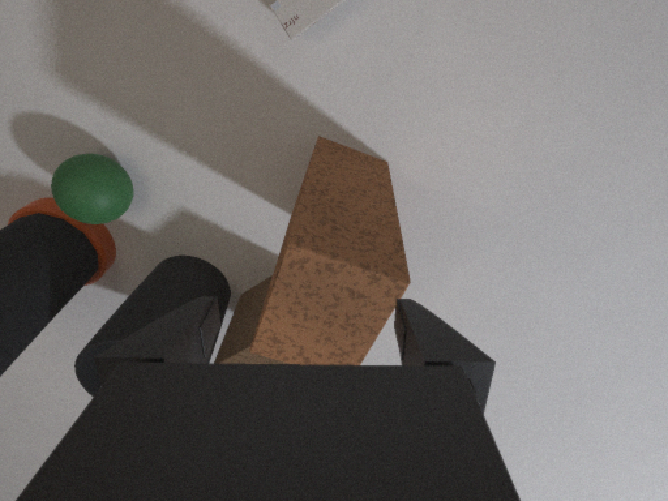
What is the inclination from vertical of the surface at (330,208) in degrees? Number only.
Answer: 0
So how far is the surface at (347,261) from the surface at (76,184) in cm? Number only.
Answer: 23.1
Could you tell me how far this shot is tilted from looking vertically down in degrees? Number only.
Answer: 33
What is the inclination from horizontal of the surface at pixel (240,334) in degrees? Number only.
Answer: 90
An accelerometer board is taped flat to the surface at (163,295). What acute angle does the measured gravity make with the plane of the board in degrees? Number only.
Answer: 3
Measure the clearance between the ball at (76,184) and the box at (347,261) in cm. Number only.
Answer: 13.0
